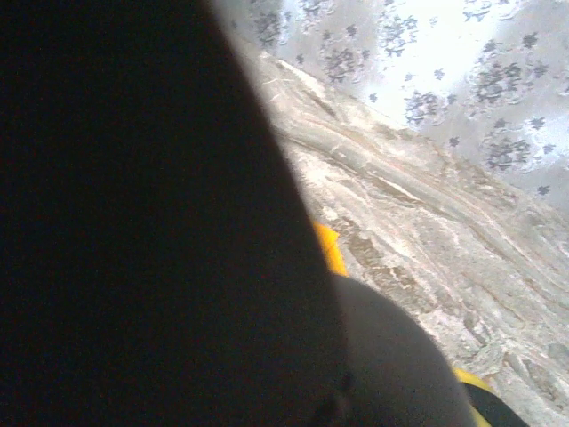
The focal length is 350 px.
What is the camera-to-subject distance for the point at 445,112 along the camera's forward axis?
0.42 metres

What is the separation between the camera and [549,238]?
383 millimetres

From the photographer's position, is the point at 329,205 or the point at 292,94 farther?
the point at 292,94

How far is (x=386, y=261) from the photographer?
1.077 ft

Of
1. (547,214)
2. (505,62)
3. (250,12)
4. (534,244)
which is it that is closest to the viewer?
(505,62)

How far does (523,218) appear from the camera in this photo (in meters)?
0.40

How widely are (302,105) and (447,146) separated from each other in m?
0.19

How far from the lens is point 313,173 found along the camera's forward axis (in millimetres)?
377

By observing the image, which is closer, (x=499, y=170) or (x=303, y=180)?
(x=303, y=180)

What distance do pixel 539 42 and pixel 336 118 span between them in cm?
21.4

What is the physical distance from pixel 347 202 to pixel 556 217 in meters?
0.26

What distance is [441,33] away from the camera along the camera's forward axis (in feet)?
1.20

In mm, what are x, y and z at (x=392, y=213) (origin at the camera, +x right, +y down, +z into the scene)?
(112, -1, 365)

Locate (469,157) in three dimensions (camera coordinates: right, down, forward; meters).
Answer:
(0.232, -0.070, 0.434)

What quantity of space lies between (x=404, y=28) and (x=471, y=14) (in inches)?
2.64

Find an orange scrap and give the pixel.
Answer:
(331, 249)

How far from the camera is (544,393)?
0.28m

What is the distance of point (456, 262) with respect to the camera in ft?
1.12
